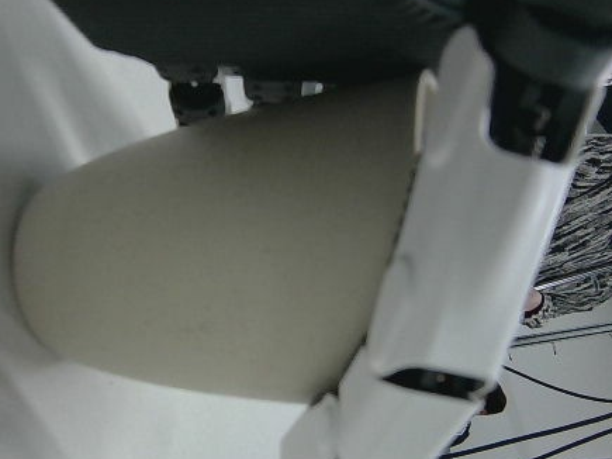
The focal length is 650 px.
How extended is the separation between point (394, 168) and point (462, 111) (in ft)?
0.093

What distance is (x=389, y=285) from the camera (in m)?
0.095

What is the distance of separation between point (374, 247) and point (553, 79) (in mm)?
42

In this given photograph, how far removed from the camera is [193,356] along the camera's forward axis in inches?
5.05

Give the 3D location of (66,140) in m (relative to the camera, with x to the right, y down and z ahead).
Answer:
(-0.078, -0.029, 0.209)

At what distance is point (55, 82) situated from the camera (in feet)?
0.685

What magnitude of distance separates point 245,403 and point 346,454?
239 mm

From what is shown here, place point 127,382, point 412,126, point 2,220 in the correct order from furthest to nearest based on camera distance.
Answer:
point 127,382 > point 2,220 > point 412,126

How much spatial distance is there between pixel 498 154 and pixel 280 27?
3.8 centimetres

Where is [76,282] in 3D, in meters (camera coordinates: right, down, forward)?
(-0.050, 0.011, 0.139)

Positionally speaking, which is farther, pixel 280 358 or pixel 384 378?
pixel 280 358

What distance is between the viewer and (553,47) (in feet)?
0.246

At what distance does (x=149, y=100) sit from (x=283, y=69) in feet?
0.618

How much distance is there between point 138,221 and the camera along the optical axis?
13.0 centimetres

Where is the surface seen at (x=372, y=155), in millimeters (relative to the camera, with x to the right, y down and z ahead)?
(11, -13, 112)

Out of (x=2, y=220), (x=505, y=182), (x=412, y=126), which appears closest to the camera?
(x=505, y=182)

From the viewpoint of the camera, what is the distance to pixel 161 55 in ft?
0.362

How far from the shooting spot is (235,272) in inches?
4.71

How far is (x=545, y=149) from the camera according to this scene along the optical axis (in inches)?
3.16

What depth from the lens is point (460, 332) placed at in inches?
3.54

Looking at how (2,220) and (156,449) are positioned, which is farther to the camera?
(156,449)

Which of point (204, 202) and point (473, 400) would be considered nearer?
point (473, 400)
